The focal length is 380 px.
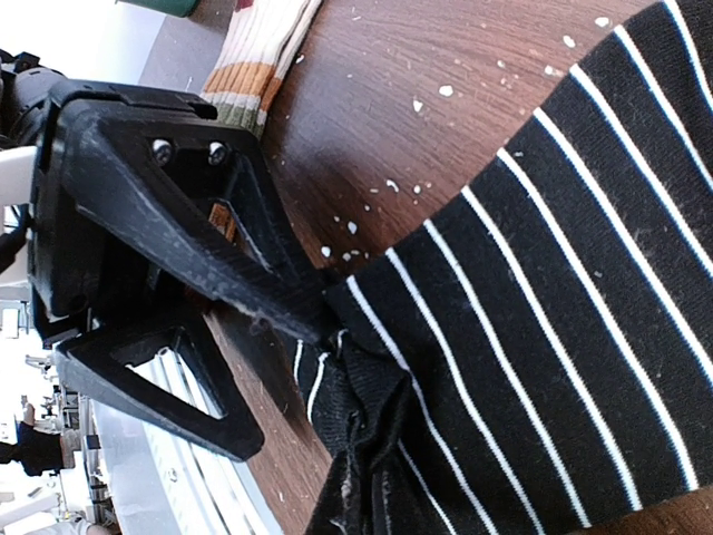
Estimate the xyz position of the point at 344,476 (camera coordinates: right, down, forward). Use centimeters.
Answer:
(-0.4, 4.8, 7.6)

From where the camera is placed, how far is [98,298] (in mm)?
114

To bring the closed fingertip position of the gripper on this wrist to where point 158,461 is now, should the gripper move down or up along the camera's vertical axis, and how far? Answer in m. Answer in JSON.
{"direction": "down", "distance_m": 0.095}

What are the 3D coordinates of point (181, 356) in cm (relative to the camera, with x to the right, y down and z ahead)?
(-7.5, 3.8, 14.2)

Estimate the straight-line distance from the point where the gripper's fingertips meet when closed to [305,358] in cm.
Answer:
3.5

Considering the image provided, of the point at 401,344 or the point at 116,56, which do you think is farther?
the point at 116,56

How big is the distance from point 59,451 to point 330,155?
240.0 centimetres

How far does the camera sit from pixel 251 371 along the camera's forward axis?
0.148 meters

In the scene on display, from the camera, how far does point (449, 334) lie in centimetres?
8.1

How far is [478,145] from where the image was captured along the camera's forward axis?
0.086 metres

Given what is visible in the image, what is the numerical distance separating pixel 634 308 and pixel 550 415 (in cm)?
2.6

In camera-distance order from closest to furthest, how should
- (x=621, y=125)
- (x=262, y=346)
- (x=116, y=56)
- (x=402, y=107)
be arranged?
(x=621, y=125)
(x=402, y=107)
(x=262, y=346)
(x=116, y=56)

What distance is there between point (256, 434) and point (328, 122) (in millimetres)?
111

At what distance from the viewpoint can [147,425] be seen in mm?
254

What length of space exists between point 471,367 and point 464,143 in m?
0.054

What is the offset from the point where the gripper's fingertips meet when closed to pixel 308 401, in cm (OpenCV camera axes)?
(-1.7, -1.5, 1.1)

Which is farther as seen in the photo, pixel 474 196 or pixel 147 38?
pixel 147 38

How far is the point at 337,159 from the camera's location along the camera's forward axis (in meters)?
0.121

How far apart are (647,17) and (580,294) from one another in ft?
0.203

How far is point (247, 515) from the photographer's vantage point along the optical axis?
0.477 feet

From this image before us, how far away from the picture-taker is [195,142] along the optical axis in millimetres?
98

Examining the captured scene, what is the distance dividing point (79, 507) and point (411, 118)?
1043 millimetres

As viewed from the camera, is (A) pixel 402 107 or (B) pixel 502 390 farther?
(A) pixel 402 107

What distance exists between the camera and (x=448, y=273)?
0.083m

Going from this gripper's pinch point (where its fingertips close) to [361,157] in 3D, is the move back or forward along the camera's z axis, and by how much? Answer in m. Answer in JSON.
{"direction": "forward", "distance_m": 0.022}

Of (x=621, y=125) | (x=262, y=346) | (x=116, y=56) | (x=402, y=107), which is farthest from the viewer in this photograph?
(x=116, y=56)

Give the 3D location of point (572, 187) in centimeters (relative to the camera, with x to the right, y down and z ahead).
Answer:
(4.1, -1.5, 6.5)
